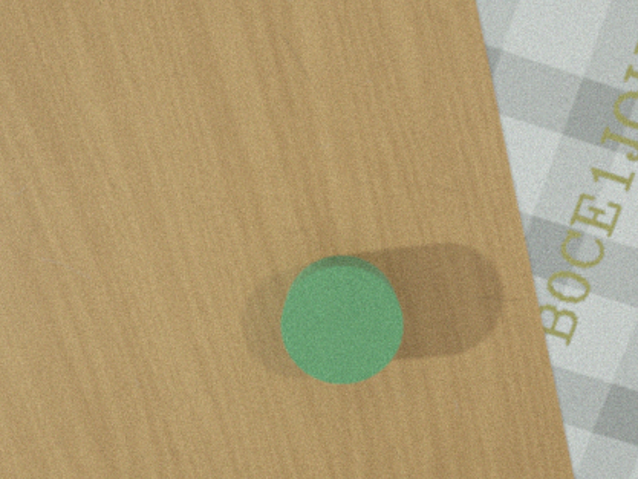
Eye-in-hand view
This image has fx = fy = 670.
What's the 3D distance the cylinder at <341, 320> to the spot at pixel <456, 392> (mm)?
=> 65 millimeters
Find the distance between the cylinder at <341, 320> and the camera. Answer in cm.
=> 25.1 centimeters
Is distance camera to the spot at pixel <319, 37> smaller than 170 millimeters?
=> no
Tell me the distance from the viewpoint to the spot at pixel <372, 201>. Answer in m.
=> 0.266 meters
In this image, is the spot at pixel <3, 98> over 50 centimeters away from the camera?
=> no
